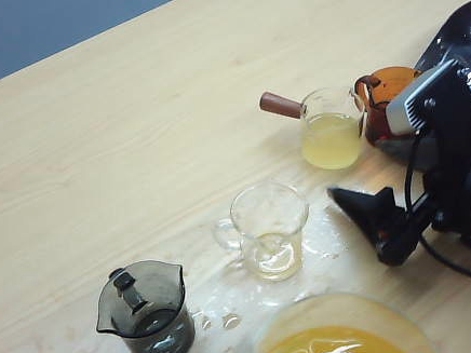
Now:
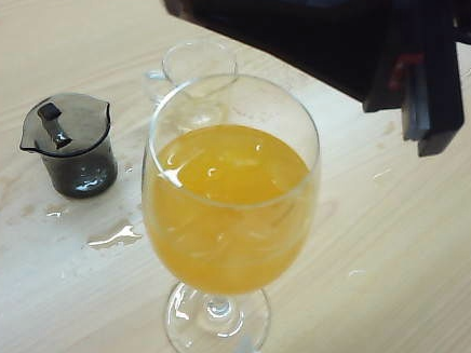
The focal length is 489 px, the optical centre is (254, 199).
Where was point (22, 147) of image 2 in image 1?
[99, 329]
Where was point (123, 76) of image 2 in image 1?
[192, 220]
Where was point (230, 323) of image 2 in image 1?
out of view
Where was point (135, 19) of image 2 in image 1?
[198, 159]
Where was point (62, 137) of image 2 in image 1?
[138, 301]
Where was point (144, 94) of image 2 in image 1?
[213, 239]
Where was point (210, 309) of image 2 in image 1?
out of view
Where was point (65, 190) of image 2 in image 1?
out of view
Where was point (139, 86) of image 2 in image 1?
[209, 230]
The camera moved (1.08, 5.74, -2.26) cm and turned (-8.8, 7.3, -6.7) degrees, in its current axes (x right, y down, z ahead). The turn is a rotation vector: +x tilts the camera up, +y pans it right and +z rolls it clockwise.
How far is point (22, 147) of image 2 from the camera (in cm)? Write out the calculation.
Match in image 1: (99, 329)
Lens distortion: small
Corrected for the turn = (99, 329) rotated by (8.8, -7.3, 6.7) degrees = (22, 233)
Parallax in y = 233 - 147 = 86 px
Pixels from centre = 233 - 199 = 34 px
Depth = (focal length * move down - pixels from centre * move ahead) / parallax = (489 * 5.74 - 34 * (-2.26)) / 86 = (2806.86 - (-76.84)) / 86 = 2883.7 / 86 = 33.5 cm
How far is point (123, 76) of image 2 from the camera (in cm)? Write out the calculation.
Match in image 1: (192, 220)
Lens distortion: small
Corrected for the turn = (192, 220) rotated by (8.8, -7.3, 6.7) degrees = (129, 133)
Parallax in y = 133 - 76 = 57 px
Pixels from centre = 133 - 199 = -66 px
Depth = (focal length * move down - pixels from centre * move ahead) / parallax = (489 * 5.74 - (-66) * (-2.26)) / 57 = (2806.86 - 149.16) / 57 = 2657.7 / 57 = 46.6 cm
